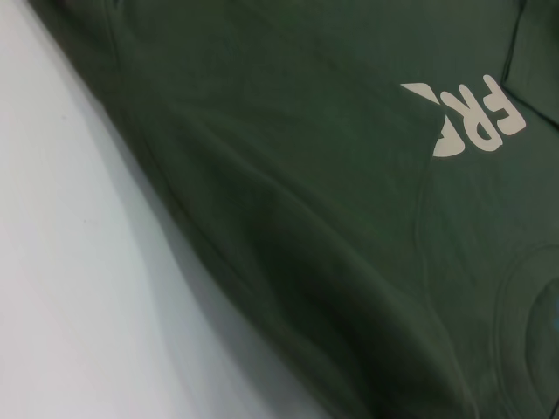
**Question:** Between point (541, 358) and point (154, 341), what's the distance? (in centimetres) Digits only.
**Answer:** 20.8

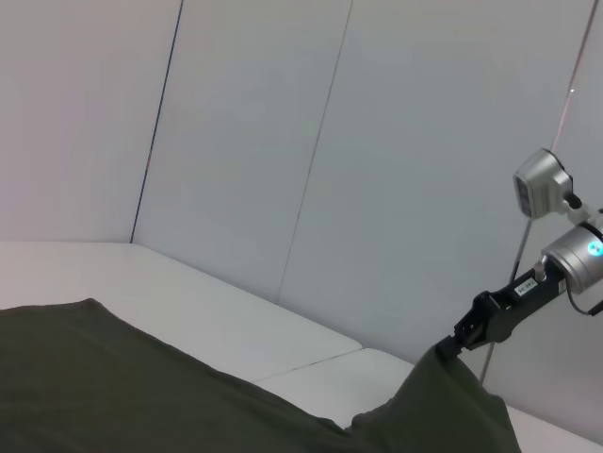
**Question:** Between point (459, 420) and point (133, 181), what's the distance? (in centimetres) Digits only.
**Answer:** 83.8

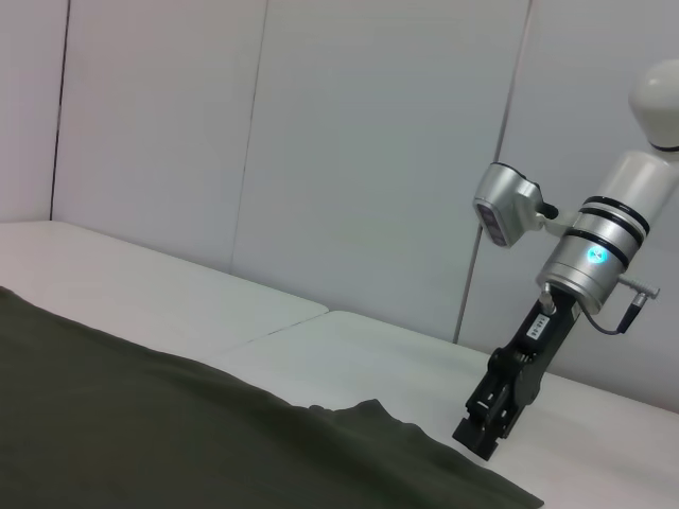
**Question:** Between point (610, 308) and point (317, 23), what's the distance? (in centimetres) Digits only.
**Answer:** 53.9

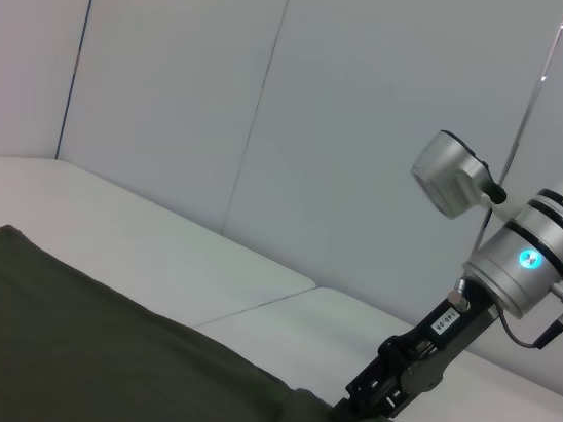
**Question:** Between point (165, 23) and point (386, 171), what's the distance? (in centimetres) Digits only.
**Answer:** 45.2

